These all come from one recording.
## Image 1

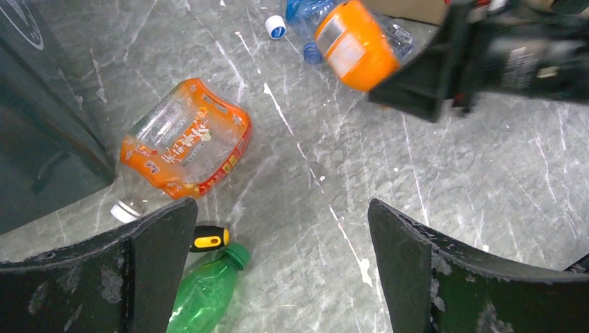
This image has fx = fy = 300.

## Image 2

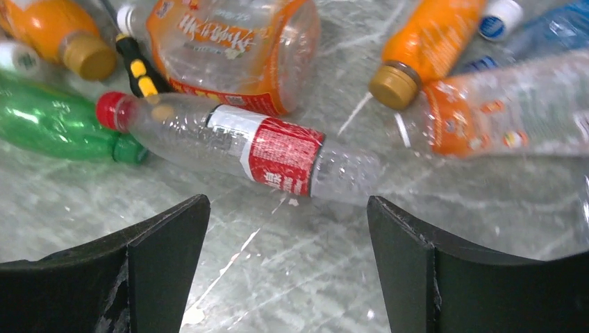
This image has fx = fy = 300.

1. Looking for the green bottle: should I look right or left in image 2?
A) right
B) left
B
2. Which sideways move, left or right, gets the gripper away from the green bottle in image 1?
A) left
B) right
B
